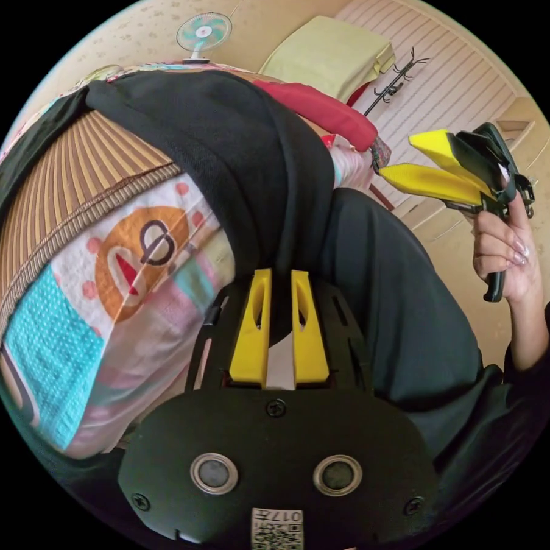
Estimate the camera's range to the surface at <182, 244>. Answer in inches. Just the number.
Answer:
4
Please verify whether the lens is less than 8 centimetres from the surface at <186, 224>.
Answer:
Nope.
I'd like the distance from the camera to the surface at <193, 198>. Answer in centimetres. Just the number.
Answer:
11
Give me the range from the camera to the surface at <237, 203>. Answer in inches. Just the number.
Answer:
5
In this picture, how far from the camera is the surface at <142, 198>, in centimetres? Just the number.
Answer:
9
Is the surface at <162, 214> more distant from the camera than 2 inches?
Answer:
Yep.
